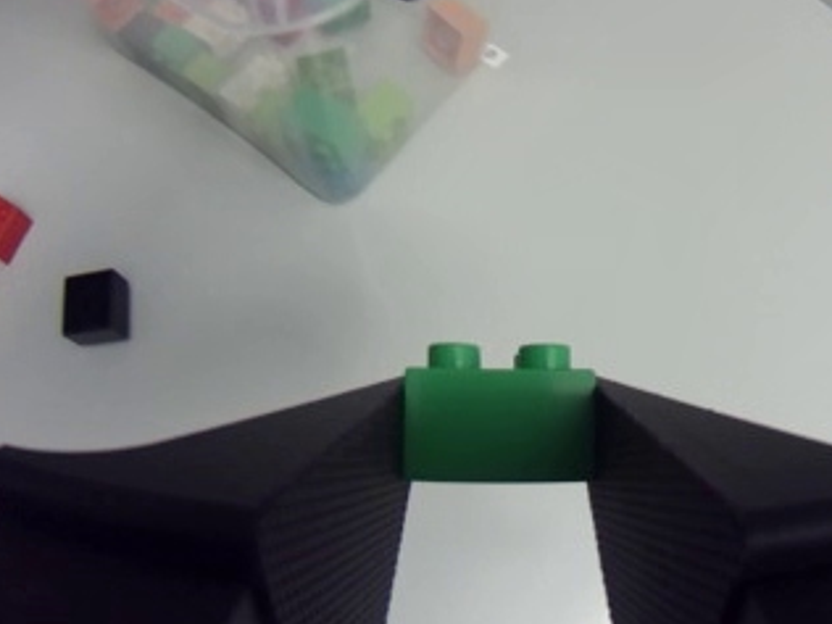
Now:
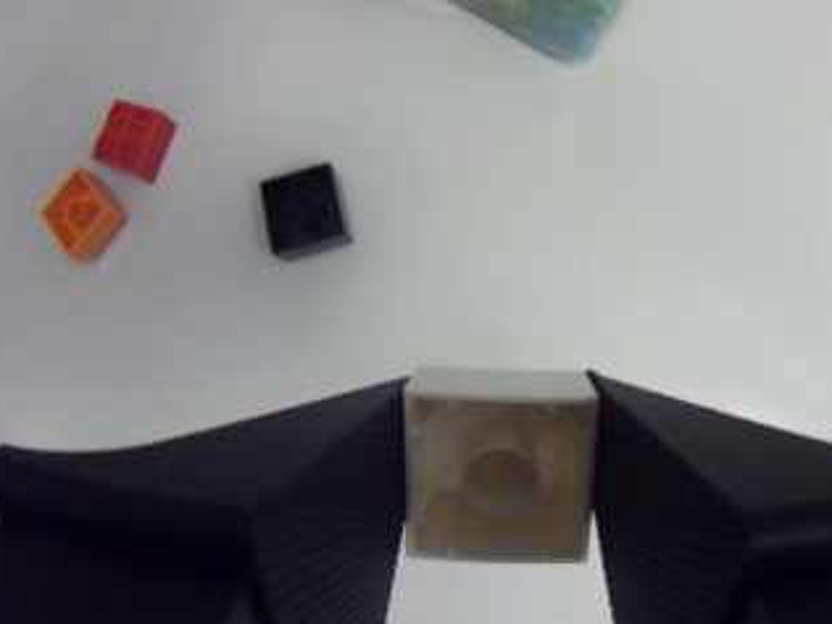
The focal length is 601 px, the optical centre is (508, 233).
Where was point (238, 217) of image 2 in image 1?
[48, 303]
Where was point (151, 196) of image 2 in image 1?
[5, 274]
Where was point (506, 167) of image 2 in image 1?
[259, 291]
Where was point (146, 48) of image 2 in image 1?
[23, 152]
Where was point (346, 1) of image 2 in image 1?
[169, 133]
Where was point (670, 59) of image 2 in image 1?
[432, 200]
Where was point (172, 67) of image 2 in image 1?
[37, 171]
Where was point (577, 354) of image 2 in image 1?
hidden
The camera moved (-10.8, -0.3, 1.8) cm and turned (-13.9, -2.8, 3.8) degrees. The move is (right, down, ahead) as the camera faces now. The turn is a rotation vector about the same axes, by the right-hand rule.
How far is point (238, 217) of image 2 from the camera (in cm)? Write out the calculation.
Same point in image 1: (48, 303)
Lens distortion: too large to triangulate
Estimated depth ≈ 25.1 cm
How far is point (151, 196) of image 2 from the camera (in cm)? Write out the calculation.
Same point in image 1: (5, 274)
Lens distortion: too large to triangulate
Estimated depth ≈ 25.1 cm
